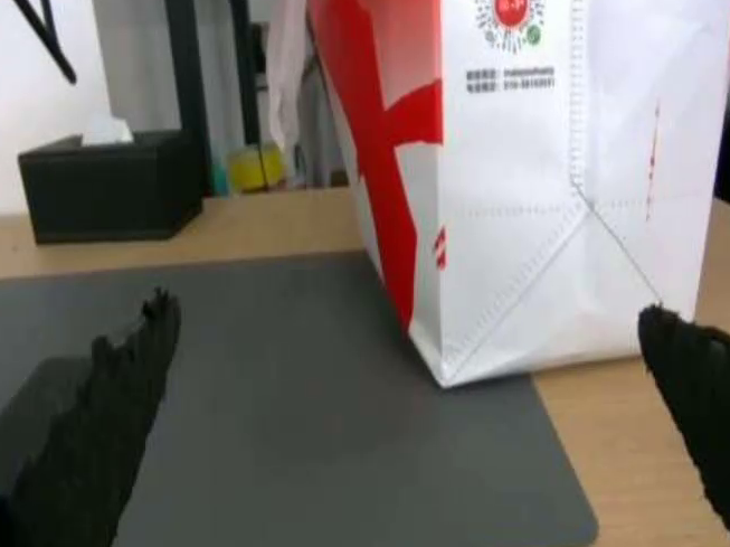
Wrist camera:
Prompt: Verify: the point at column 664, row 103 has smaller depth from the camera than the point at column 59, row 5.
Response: Yes

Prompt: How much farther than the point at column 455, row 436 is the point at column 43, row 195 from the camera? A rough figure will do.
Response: 36 cm

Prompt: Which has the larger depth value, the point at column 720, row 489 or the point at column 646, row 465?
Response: The point at column 646, row 465

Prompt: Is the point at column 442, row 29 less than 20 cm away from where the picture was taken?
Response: No

